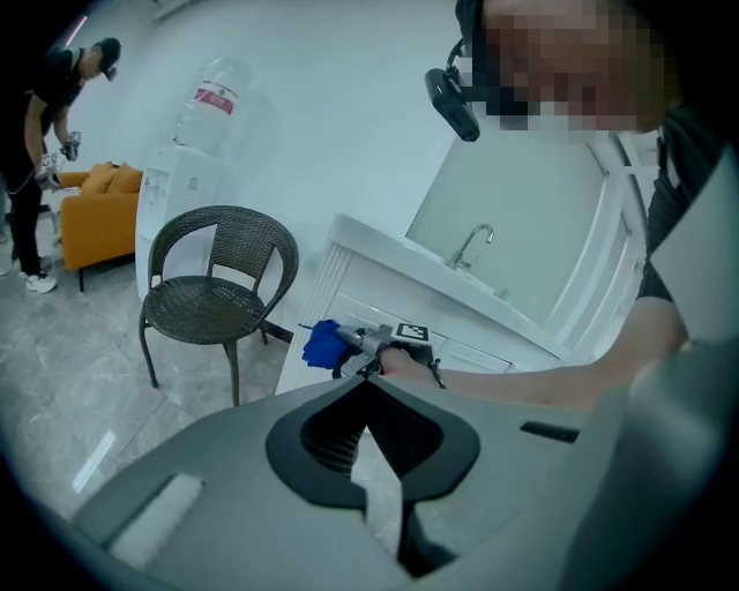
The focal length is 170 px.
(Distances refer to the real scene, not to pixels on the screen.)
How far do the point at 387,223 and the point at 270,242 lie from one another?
524 mm

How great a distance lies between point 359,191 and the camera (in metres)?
0.72

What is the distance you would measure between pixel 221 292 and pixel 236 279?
17.2cm

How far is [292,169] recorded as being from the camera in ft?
2.20

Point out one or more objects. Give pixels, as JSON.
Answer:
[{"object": "round woven-wicker chair", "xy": [218, 276]}]

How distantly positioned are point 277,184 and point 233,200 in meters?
0.27

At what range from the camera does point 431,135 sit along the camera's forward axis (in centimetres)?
61.9

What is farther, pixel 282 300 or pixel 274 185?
pixel 282 300

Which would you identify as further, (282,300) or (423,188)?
(282,300)

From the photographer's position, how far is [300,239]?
2.585ft

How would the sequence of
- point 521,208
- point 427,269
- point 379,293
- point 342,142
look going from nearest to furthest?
point 427,269 < point 379,293 < point 342,142 < point 521,208

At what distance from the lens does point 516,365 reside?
45.3 cm

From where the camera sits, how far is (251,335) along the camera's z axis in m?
0.90

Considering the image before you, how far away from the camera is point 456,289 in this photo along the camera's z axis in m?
0.33

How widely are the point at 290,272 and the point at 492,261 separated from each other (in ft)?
3.79

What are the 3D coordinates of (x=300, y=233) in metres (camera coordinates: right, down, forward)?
(-0.326, -0.282, 0.778)

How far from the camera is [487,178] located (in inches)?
31.96

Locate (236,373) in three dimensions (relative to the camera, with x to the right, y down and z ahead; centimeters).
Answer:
(-40.5, 24.7, 42.7)
